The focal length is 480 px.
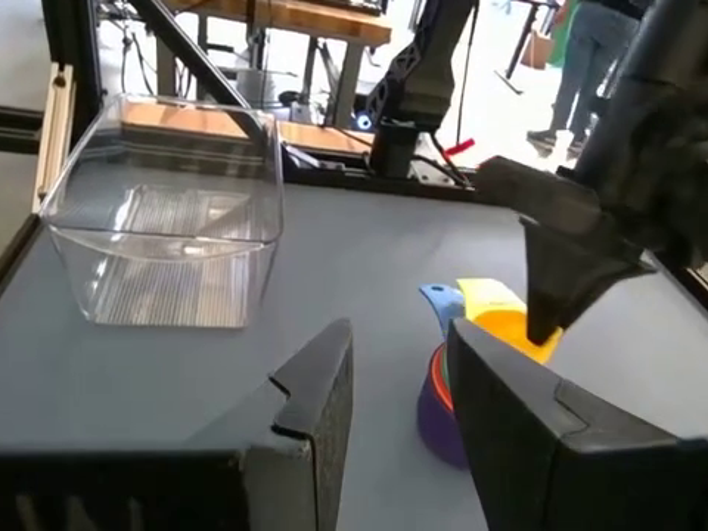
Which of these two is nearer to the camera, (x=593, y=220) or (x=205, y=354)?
(x=593, y=220)

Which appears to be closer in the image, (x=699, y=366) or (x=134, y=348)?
(x=134, y=348)

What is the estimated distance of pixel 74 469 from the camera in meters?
0.035

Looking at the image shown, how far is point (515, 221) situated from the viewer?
632 millimetres

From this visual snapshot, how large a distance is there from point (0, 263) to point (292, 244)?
0.251m

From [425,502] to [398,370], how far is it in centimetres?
10.7

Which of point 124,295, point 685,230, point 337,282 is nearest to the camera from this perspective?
point 685,230

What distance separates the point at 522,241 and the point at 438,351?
30.8 cm

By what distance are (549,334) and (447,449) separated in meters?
0.109

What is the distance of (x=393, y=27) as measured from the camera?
4.637 ft

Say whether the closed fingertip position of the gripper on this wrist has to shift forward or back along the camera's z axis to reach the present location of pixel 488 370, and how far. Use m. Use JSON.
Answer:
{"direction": "back", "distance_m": 0.029}

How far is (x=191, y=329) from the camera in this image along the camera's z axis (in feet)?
1.256

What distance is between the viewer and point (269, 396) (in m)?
0.071

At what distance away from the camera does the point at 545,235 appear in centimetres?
26.8

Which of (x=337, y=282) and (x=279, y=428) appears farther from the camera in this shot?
(x=337, y=282)

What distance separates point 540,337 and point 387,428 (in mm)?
130

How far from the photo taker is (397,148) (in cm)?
59.8

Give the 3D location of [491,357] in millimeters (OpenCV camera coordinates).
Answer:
(24, 16, 83)

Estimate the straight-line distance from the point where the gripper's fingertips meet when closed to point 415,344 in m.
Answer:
0.316

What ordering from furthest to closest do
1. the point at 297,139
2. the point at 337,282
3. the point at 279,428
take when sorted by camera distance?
the point at 297,139 > the point at 337,282 > the point at 279,428

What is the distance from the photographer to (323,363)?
3.21 inches

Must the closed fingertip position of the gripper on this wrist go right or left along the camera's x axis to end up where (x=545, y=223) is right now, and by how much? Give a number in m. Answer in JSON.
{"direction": "right", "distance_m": 0.084}

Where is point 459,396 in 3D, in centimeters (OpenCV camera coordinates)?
(2.1, 2.6, 9.5)

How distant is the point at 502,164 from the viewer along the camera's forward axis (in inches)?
8.56

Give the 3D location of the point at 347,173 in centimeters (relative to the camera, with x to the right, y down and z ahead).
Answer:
(-0.8, -11.7, 61.1)

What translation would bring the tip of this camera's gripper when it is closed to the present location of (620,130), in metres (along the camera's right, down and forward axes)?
(0.118, -0.085, 0.124)

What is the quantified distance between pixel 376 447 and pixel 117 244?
0.218 m
